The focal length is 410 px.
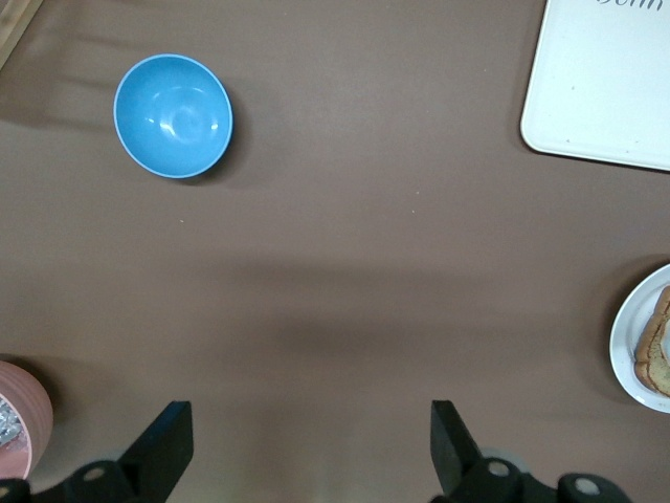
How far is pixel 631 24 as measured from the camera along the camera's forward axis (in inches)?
18.94

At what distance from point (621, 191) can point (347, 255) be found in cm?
36.5

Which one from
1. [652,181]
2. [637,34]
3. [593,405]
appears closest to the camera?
[637,34]

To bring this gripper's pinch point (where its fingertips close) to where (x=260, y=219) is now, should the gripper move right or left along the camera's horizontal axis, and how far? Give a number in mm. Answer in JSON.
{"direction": "left", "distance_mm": 91}

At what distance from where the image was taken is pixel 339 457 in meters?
0.59

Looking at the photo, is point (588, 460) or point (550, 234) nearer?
point (550, 234)

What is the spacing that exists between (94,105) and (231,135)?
17.4 cm

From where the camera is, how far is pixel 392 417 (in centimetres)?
58.2

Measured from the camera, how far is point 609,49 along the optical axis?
0.49 meters

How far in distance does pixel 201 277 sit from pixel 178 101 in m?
0.22

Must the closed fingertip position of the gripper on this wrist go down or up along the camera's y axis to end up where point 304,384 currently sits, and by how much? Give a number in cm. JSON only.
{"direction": "down", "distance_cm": 11.8}

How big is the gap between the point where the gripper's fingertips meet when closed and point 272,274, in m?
0.39

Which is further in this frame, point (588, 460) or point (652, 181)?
point (588, 460)

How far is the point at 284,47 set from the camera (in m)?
0.49

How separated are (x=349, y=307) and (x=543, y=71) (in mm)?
383

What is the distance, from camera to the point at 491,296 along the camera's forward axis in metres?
0.55

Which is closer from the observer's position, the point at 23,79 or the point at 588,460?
the point at 23,79

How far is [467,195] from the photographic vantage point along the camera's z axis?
52.2cm

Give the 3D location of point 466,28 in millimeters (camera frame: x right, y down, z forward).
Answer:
(154, -273, 484)

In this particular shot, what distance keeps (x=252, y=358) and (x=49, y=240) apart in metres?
0.31

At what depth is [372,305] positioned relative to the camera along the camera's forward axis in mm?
550

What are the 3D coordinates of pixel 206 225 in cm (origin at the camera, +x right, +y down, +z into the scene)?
(-17.2, -4.0, 53.0)

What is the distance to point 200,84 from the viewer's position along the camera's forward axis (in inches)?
18.64

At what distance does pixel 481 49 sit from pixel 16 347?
2.409ft

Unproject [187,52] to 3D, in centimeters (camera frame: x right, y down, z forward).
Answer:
(-18.3, -24.7, 49.0)

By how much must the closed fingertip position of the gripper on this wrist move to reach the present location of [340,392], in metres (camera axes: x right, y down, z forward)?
(0.014, 0.131, 0.411)

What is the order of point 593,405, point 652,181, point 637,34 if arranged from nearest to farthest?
point 637,34, point 652,181, point 593,405
